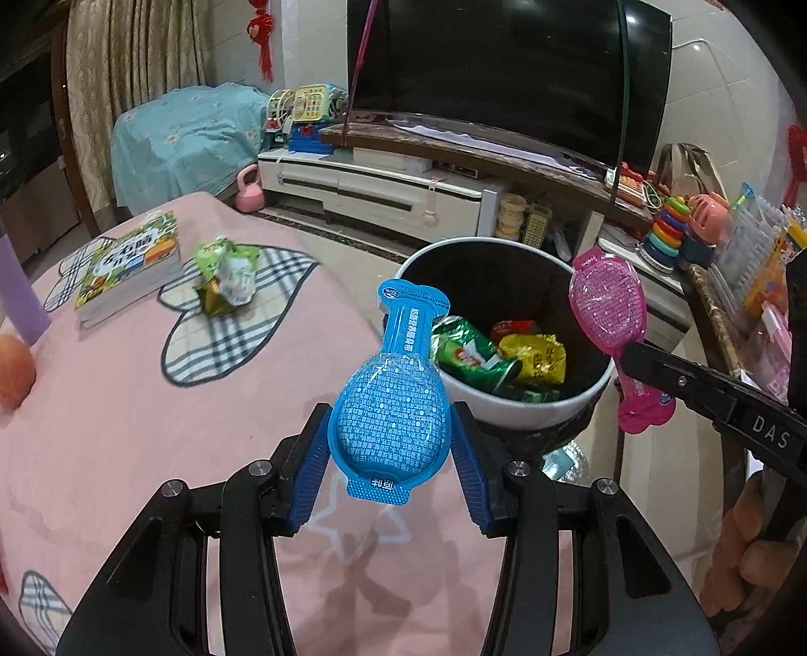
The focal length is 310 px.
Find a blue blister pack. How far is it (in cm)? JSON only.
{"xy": [391, 418], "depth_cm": 10.5}
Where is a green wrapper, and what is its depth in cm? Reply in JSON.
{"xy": [463, 351], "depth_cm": 27.1}
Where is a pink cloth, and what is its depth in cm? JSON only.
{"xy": [377, 579], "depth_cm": 12.6}
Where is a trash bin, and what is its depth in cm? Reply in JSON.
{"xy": [492, 281], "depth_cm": 32.9}
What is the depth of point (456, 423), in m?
0.106
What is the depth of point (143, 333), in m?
0.244
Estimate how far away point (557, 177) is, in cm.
75.1
